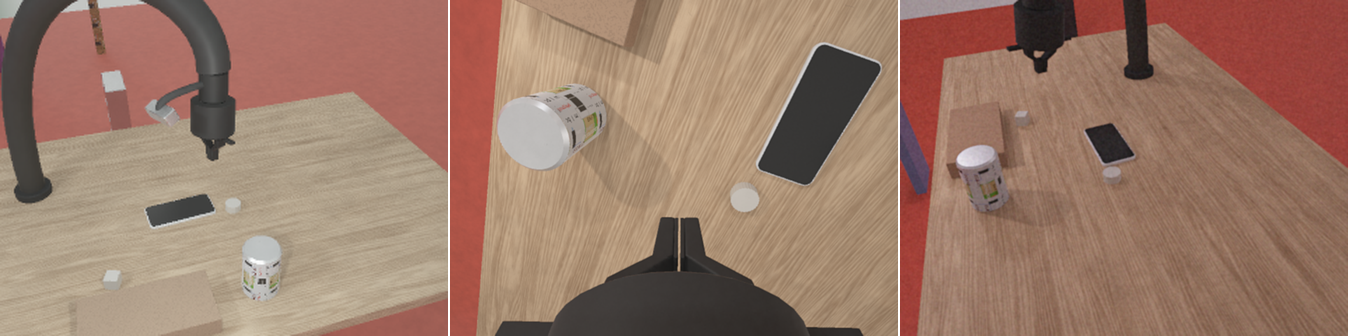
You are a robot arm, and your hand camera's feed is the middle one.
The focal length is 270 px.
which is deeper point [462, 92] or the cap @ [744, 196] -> point [462, 92]
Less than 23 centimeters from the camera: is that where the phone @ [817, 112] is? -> nope
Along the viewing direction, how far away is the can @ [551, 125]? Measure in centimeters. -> 25.2 centimeters
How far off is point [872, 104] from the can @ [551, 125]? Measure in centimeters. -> 34.8 centimeters
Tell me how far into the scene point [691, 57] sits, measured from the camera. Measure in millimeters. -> 315 millimeters
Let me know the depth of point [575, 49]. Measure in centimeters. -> 32.8 centimeters
